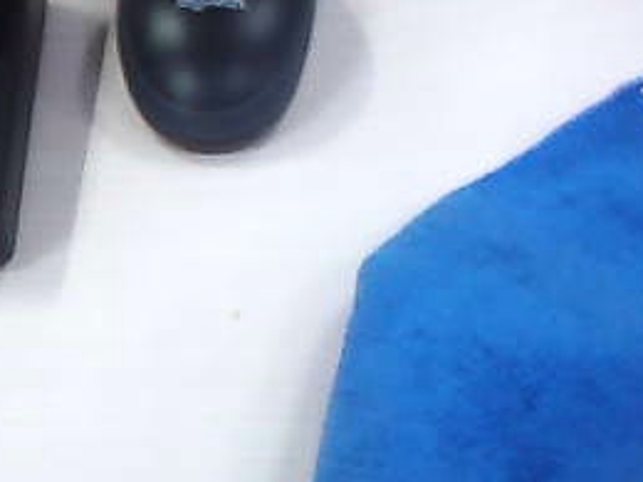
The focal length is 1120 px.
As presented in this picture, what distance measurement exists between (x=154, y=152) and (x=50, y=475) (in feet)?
0.371

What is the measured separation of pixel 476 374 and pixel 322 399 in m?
0.054

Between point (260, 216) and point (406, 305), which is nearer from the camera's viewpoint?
point (406, 305)

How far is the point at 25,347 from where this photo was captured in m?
0.268

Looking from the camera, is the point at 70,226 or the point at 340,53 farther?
the point at 340,53

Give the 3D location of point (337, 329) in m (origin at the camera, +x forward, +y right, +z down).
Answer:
(0.278, 0.004, 0.022)

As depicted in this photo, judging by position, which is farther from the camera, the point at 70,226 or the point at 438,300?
the point at 70,226

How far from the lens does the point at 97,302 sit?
280 millimetres

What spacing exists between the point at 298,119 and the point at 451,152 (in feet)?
0.152

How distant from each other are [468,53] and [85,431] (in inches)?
7.32

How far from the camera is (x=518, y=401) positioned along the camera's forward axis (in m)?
0.217

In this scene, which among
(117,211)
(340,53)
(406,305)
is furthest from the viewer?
(340,53)

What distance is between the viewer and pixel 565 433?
215 mm

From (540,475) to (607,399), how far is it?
0.024 m

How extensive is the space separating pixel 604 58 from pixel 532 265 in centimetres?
12.7

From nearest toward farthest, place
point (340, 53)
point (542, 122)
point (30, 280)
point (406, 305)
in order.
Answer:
point (406, 305) → point (30, 280) → point (542, 122) → point (340, 53)

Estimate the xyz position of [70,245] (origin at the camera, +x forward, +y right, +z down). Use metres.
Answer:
(0.294, -0.067, 0.002)

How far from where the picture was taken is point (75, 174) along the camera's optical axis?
0.315 metres

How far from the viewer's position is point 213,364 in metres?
0.268

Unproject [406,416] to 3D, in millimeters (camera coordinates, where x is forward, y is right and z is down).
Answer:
(206, 15, 31)

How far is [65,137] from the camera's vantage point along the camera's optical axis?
0.328 metres

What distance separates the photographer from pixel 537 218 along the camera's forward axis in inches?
11.81

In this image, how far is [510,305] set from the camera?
242 millimetres
